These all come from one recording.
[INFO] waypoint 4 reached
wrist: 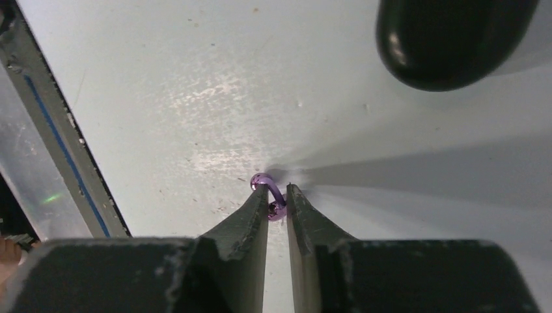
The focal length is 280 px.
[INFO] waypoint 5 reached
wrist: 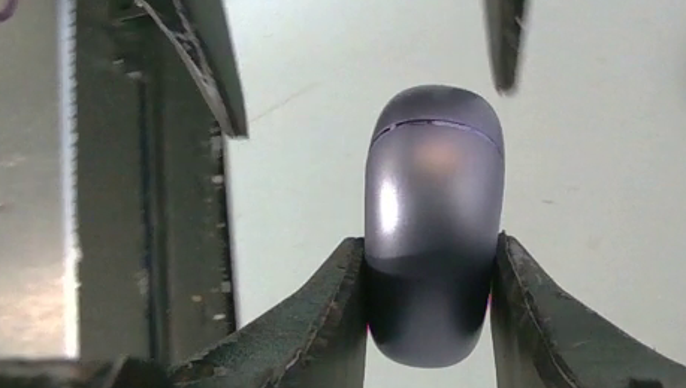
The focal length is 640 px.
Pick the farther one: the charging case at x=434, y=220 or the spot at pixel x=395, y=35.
the spot at pixel x=395, y=35

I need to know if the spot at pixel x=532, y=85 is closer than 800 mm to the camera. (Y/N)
Y

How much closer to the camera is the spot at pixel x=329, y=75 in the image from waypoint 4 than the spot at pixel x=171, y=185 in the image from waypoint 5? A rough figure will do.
361 mm

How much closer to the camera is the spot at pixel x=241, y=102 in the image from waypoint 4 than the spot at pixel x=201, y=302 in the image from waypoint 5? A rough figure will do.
307 mm

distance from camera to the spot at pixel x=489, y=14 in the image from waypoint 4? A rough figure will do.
72 mm

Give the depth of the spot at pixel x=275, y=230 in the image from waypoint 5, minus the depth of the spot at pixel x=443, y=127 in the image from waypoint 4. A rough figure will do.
349 mm

